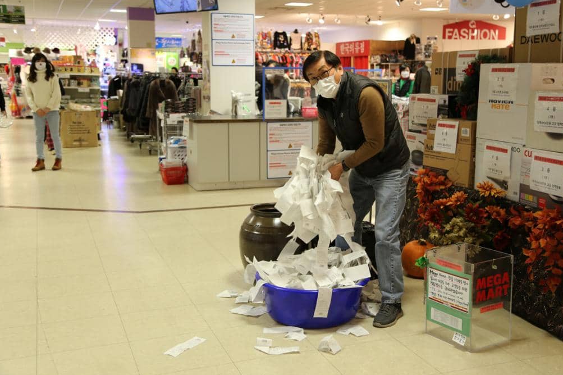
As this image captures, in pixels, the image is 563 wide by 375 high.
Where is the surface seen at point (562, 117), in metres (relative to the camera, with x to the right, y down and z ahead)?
(1.41, -0.35, 3.05)

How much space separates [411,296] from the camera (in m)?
3.84

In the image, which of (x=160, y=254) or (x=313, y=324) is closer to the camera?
(x=313, y=324)

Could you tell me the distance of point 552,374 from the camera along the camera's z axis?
280 cm

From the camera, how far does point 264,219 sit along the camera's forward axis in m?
3.99

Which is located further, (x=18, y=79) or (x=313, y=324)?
(x=18, y=79)

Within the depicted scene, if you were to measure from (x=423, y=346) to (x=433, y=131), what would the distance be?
1.50 m

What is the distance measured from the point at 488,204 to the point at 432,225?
1.21 ft

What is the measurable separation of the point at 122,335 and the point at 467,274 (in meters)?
1.82

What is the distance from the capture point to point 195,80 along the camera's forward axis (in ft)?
37.9

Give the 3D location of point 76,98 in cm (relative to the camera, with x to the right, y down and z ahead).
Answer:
(-449, -195, 1332)

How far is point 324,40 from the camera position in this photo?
78.5 feet

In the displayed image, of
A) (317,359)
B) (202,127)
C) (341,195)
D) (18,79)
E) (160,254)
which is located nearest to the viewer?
(317,359)

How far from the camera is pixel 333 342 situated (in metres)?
3.08

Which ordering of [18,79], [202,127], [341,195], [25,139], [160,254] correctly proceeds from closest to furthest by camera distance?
[341,195] → [160,254] → [202,127] → [25,139] → [18,79]

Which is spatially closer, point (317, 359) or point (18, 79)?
point (317, 359)

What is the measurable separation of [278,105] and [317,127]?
24.1 inches

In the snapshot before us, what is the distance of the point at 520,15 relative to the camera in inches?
144

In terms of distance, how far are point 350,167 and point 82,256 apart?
2.45m

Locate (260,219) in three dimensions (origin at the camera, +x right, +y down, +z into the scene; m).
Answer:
(-0.14, 0.21, 4.00)

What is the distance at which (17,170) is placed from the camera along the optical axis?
8868 millimetres

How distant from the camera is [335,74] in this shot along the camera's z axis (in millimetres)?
3313

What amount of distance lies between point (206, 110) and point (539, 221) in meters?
6.29
